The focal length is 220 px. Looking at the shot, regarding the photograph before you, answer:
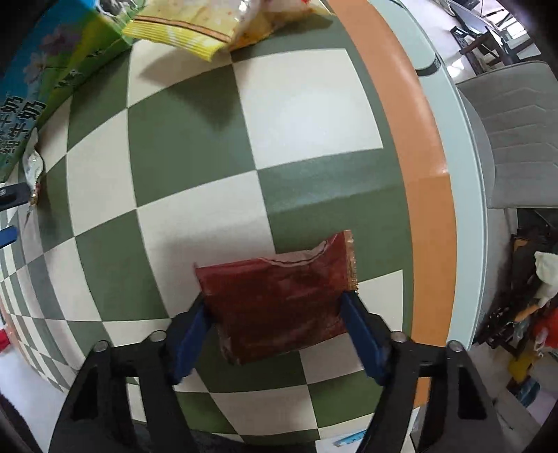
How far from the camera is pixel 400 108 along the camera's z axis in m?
0.11

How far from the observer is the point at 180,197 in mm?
128

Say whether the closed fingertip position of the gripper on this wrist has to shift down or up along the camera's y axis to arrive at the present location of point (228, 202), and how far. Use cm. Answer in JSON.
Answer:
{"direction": "up", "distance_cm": 5.9}

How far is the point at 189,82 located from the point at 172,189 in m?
0.08

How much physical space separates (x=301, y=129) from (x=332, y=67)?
57 mm

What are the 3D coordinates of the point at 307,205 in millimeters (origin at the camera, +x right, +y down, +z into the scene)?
(21, -21, 129)

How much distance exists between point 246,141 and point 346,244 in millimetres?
85

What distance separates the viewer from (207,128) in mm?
120

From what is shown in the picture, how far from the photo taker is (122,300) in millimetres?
143

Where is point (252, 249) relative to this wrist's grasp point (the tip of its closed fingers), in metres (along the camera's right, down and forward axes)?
(-0.014, -0.030, 0.005)

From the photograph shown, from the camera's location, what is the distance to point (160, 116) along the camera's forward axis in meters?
0.12

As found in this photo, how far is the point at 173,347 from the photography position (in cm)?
6.6

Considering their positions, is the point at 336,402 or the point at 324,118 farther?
the point at 336,402

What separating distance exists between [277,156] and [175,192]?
6.8cm

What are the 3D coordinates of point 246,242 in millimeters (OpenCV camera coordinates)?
(-17, 2, 133)

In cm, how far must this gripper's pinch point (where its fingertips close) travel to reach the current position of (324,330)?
3.6

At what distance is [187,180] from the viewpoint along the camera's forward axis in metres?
0.13

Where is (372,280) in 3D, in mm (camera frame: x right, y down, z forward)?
(68, 28, 138)

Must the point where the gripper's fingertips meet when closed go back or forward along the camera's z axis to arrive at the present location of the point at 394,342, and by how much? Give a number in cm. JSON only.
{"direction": "back", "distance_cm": 6.6}

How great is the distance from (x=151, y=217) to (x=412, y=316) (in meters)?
0.21

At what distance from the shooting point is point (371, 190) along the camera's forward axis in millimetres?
126

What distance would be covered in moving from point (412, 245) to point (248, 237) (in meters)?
0.12

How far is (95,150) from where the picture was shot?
121mm
